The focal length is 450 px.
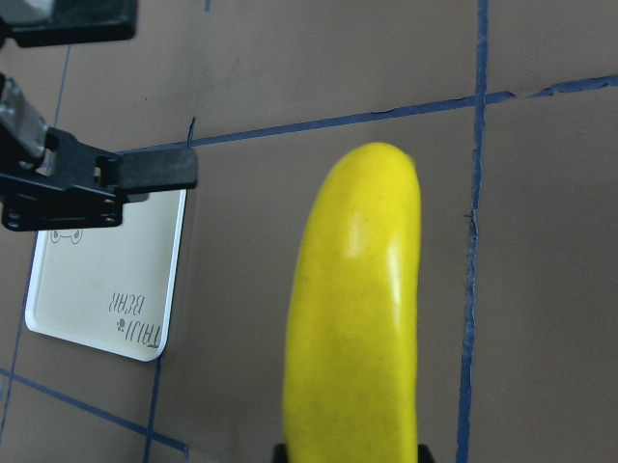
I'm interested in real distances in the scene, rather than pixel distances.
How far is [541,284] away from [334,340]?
12.03 inches

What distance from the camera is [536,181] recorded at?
1.249 feet

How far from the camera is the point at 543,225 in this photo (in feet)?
1.222

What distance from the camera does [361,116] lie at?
488 mm

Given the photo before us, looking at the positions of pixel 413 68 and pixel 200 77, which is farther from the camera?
pixel 200 77

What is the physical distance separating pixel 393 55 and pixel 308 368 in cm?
42.9

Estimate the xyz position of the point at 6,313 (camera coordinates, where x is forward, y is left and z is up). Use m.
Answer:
(0.864, 0.590, -0.162)

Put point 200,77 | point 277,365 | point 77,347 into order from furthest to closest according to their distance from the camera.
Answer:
point 77,347
point 200,77
point 277,365

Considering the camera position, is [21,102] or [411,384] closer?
[411,384]

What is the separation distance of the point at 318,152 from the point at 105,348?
437mm

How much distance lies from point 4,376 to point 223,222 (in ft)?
1.949

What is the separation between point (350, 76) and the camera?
50.5 cm

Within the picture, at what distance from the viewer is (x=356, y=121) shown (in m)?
0.491

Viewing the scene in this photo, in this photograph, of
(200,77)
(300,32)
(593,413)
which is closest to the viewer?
(593,413)

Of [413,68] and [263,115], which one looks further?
[263,115]

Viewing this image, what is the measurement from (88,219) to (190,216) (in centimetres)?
31.7

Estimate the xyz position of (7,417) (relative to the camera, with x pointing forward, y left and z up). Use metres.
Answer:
(0.799, 0.546, -0.338)

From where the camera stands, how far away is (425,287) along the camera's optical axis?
419mm

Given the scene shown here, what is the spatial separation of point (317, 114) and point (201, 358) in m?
0.333

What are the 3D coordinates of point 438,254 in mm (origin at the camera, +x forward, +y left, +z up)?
(417, -120, -23)

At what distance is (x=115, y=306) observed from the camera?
0.674 metres

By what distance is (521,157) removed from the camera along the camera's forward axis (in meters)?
0.390

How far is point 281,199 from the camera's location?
1.742ft
